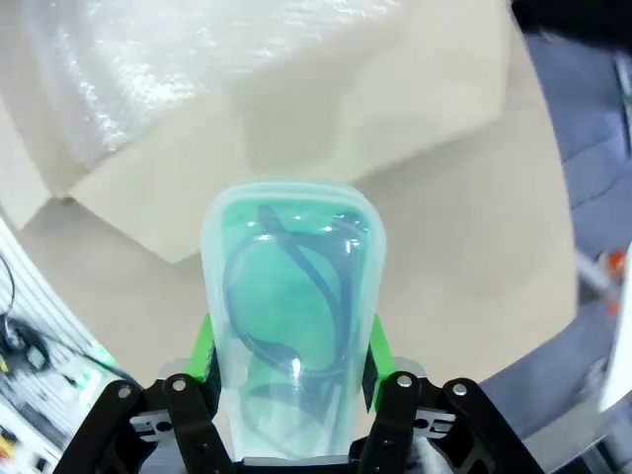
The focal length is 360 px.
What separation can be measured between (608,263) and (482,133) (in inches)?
73.69

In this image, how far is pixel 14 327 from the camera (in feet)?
1.724

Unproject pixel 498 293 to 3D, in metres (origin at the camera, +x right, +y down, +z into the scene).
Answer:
(0.228, 0.062, 0.405)

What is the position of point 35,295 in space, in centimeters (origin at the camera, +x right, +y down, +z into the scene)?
(-51.9, 9.6, 50.9)

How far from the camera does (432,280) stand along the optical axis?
1.262 feet

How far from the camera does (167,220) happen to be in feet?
0.880

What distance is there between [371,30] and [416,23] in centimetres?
3.0

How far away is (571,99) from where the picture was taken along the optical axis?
3.745 feet

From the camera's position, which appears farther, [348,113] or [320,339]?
[348,113]

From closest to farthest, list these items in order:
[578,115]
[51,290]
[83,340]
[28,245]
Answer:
[28,245]
[51,290]
[83,340]
[578,115]

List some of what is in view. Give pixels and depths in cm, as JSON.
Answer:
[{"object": "mint-green case", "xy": [288, 262], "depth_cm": 11.6}, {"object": "box", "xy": [395, 99], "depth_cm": 23.6}]

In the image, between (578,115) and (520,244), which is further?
(578,115)

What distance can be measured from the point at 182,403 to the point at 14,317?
0.723 metres

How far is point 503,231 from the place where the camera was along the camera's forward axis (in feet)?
1.202

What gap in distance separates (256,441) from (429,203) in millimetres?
279

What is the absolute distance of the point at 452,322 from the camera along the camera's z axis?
416 mm

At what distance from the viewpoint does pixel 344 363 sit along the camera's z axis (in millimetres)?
126

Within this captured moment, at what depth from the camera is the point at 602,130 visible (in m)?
1.203
